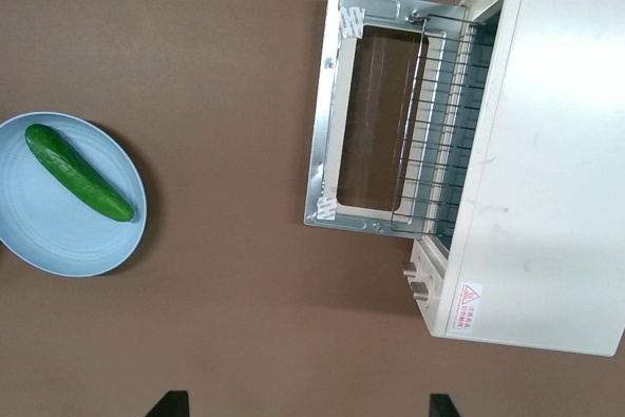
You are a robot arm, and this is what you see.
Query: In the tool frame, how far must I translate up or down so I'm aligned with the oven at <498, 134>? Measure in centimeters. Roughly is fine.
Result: up by 13 centimeters
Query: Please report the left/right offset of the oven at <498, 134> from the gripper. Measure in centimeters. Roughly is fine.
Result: right by 15 centimeters
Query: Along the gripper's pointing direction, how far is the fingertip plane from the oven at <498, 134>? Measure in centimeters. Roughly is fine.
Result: 22 centimeters
